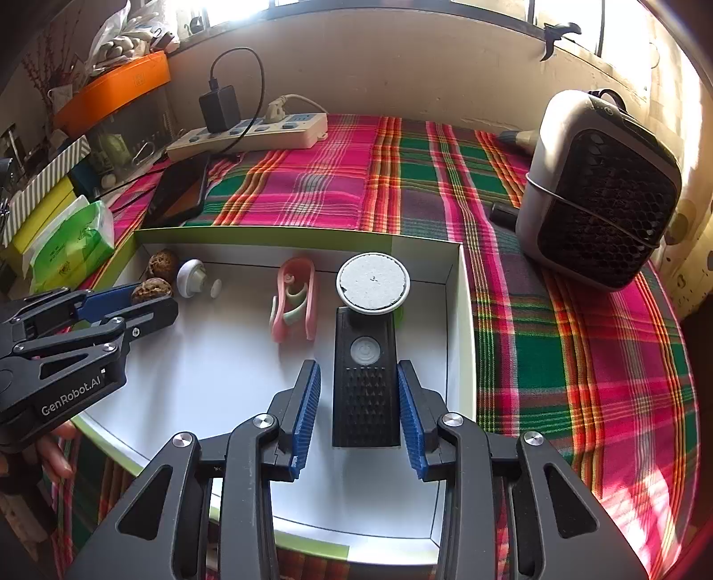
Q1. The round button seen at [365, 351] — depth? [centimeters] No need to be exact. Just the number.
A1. 11

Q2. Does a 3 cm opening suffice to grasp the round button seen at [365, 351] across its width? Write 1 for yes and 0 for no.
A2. 1

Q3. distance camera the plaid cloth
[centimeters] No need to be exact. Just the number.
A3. 12

